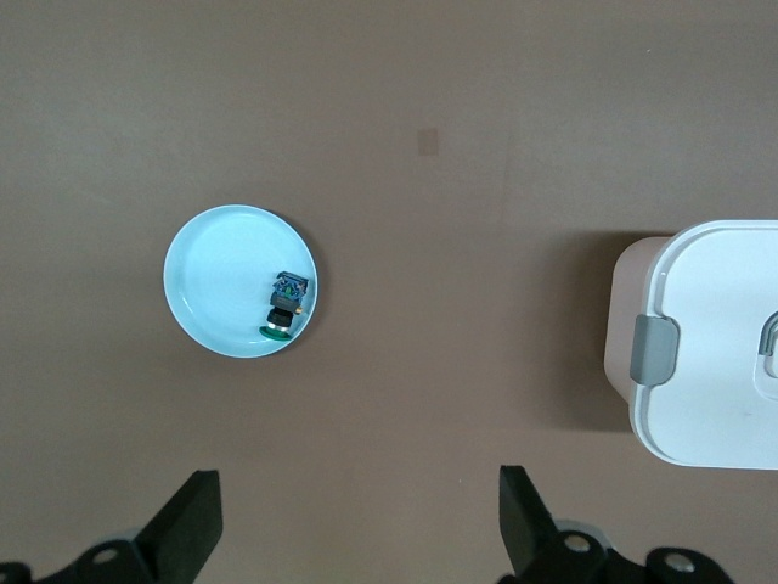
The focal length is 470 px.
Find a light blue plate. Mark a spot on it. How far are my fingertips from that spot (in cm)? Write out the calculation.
Where the fingertips would meet: pixel (363, 475), depth ~ 16.4 cm
Light blue plate: pixel (227, 254), depth ~ 57.0 cm
Forward = object depth - fingertip depth = 57.0 - 16.4 = 40.6 cm
Right of the fingertips ~ -19.0 cm
Down from the fingertips ~ -11.4 cm
Total distance = sqrt(forward**2 + right**2 + down**2) = sqrt(40.6**2 + (-19.0)**2 + (-11.4)**2) = 46.3 cm
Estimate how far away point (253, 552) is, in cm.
64.9
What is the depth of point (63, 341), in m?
0.599
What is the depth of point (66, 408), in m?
0.615
